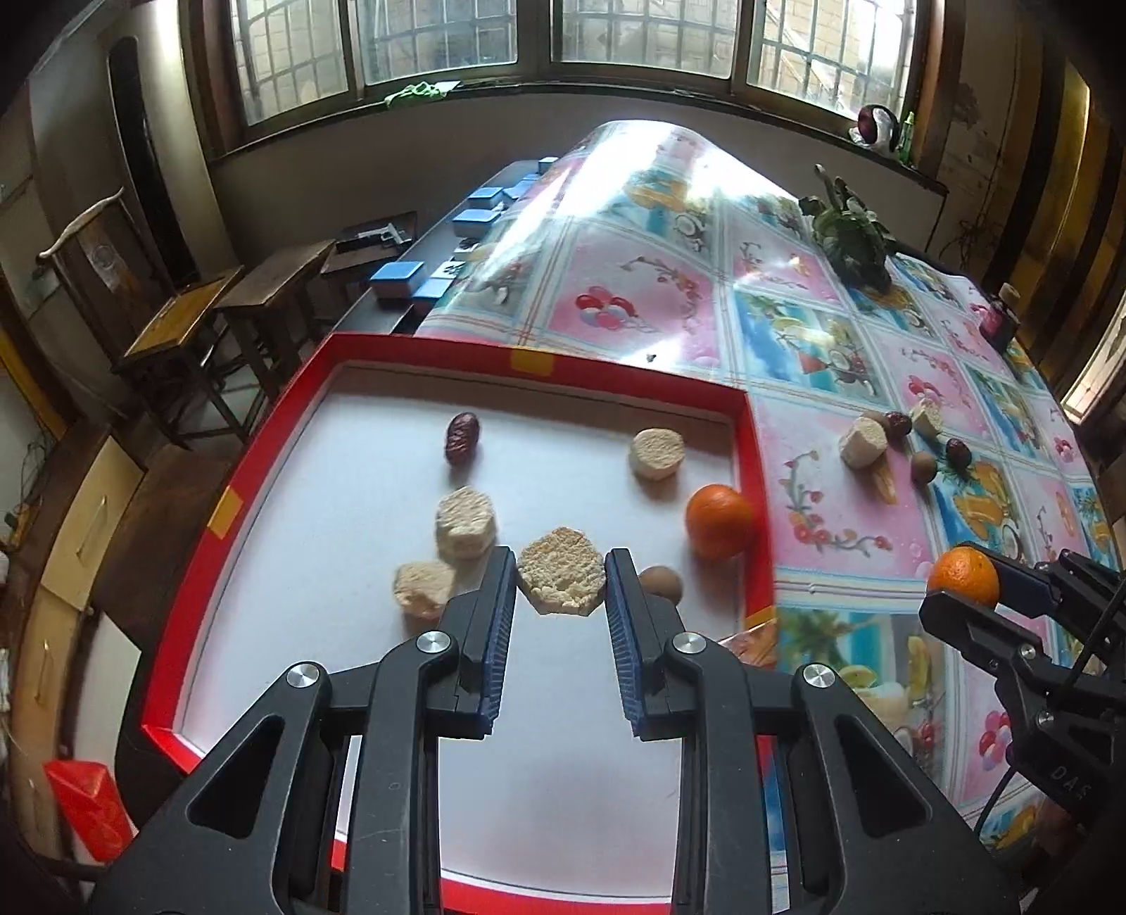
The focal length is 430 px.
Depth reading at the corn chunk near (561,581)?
about 4.3 in

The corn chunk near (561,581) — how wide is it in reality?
about 0.9 in

